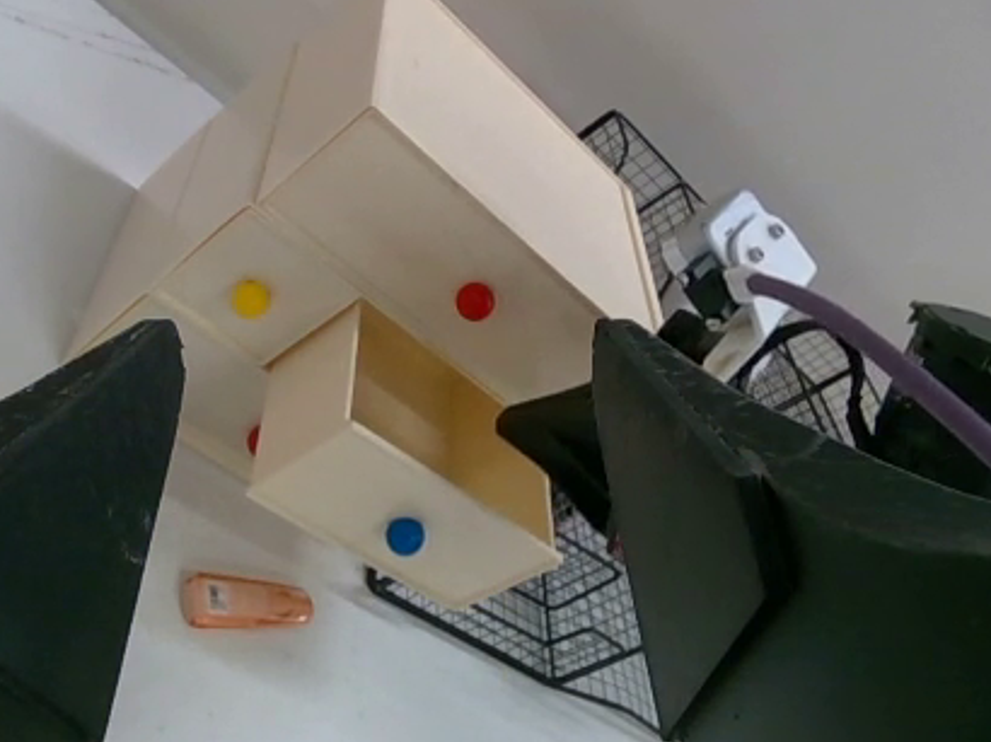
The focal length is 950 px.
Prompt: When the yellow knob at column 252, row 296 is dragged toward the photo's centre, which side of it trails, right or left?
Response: left

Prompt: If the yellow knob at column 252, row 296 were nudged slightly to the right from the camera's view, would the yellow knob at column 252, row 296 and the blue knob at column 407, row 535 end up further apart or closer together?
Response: closer together

